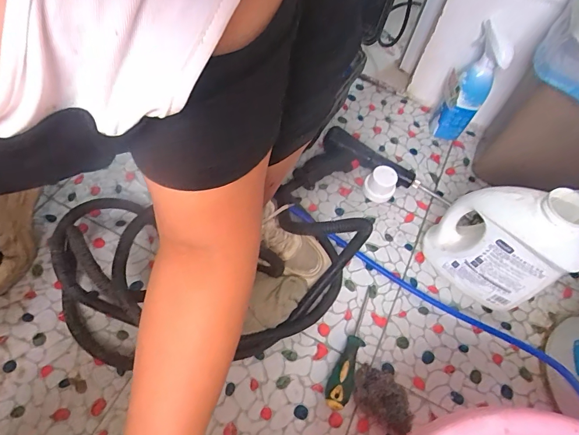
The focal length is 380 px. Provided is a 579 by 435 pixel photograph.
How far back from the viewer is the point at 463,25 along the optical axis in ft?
1.995

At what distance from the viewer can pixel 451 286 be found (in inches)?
23.98

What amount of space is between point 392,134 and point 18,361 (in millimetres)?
707

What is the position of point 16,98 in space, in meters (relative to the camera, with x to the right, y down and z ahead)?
(-0.131, -0.057, 0.185)

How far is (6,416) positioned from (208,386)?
39.4cm

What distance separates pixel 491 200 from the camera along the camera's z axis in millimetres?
473

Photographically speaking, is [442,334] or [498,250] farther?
[442,334]

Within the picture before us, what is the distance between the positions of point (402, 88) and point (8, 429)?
2.754 ft

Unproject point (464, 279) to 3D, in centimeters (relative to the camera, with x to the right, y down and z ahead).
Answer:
(26.4, 9.3, 58.0)

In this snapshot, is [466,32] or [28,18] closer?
[28,18]

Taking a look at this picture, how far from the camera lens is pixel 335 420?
0.522 m

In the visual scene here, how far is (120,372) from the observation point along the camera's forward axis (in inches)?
20.87

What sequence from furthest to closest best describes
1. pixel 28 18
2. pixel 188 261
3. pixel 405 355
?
pixel 405 355 > pixel 188 261 > pixel 28 18

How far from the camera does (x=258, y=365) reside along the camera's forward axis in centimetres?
55.5

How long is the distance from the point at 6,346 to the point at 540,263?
71.0cm

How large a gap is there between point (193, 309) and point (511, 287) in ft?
1.470

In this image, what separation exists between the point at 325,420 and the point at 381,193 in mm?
360

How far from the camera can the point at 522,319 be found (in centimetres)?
58.4

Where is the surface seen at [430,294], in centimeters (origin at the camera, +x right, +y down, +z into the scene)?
(22.4, 12.2, 61.3)

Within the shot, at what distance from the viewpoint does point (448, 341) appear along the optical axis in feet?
1.895

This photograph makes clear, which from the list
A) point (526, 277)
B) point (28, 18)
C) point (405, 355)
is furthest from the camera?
point (405, 355)

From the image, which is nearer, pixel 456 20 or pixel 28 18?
pixel 28 18

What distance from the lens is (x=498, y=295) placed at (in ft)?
1.821
